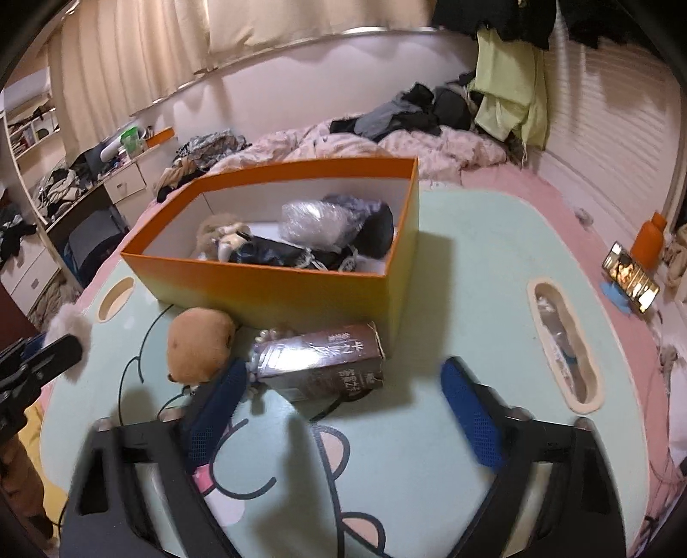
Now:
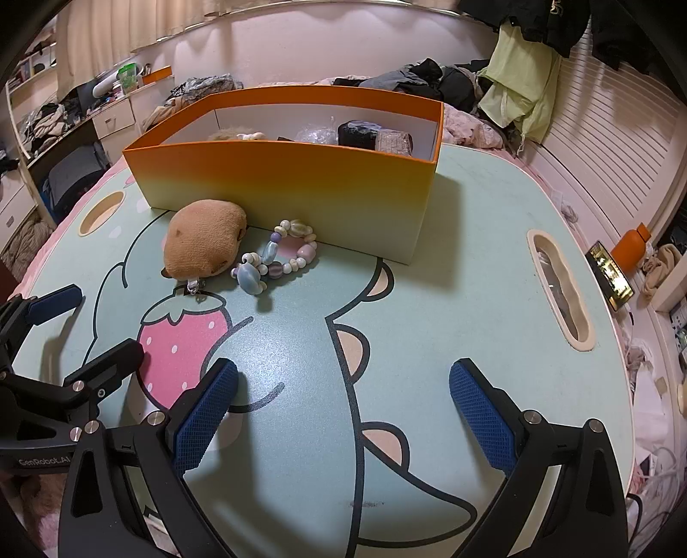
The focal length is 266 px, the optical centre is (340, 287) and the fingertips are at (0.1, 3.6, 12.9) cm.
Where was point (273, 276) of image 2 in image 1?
[263, 382]
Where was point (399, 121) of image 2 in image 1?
[380, 186]
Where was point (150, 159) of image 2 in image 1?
[143, 266]
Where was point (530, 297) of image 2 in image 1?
[528, 366]
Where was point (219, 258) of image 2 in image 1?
[212, 367]
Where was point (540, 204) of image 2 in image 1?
[542, 241]
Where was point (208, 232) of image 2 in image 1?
[200, 345]
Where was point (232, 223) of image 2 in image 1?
[220, 332]
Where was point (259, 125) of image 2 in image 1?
[247, 208]
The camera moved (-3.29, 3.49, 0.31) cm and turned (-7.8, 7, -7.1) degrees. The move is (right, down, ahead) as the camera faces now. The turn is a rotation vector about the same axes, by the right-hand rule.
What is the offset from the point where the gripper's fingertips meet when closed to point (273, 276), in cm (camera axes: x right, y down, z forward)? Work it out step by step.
Match in image 1: (263, 382)
Lens distortion: too large to triangulate
Depth by eye ≈ 14.1 cm
Right of the camera = (x − centre x) × depth ÷ focal length = (273 − 340) × 14.1 ÷ 266 = -3.6 cm
Down from the camera = (y − centre y) × depth ÷ focal length = (276 − 287) × 14.1 ÷ 266 = -0.6 cm
From the fingertips = (right, down, depth) − fingertips = (-3.6, -0.6, 14.1) − (0.1, 3.6, 12.9) = (-3.7, -4.2, 1.2) cm
Between the fingers? no
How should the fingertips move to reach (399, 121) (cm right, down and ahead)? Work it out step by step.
Match in image 1: (380, 186)
Lens distortion: too large to triangulate
Depth by eye ≈ 18.6 cm
Right of the camera ≈ 5.0 cm
Down from the camera ≈ -13.9 cm
From the fingertips = (right, down, depth) − fingertips = (5.0, -13.9, 18.6) − (0.1, 3.6, 12.9) = (4.9, -17.5, 5.7) cm
Between the fingers? no
